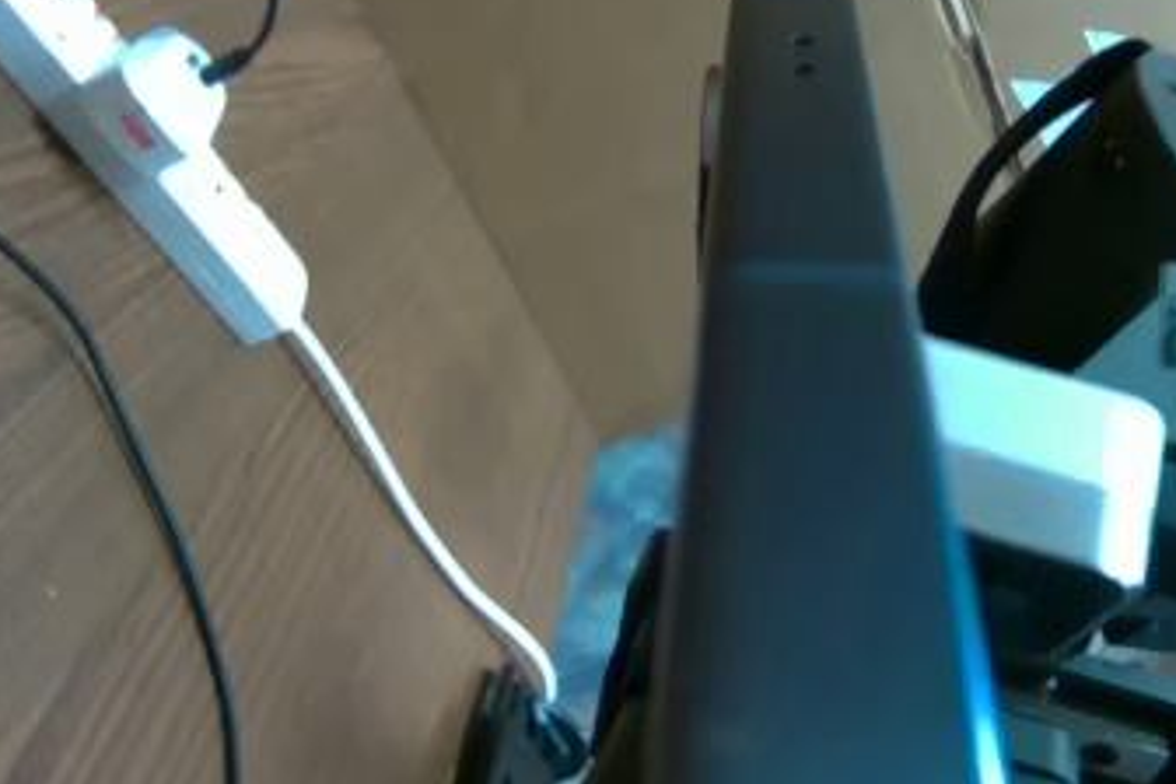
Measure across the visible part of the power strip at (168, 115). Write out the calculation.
True size ≈ 6.2 cm
Opposite edges: (101, 176), (205, 83)
Size in the image = √((205 - 101)² + (176 - 83)²) = 140 px
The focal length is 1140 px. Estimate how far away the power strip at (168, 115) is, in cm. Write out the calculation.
Distance from the camera = focal length · true size / size in the image = 1140 · 6.2 / 140 = 50.5 cm
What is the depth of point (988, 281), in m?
0.23
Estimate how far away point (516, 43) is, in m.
0.93
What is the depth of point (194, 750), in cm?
43.0
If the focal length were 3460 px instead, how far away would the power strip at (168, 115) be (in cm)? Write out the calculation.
Distance from the camera = focal length · true size / size in the image = 3460 · 6.2 / 140 = 153.2 cm
